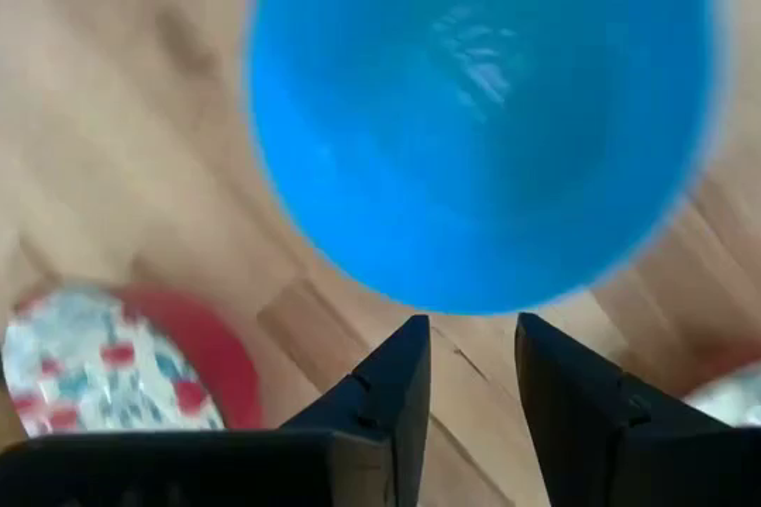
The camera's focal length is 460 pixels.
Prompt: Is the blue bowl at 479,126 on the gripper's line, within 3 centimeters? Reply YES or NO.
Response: NO.

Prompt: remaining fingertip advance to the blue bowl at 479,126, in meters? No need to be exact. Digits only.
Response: 0.07

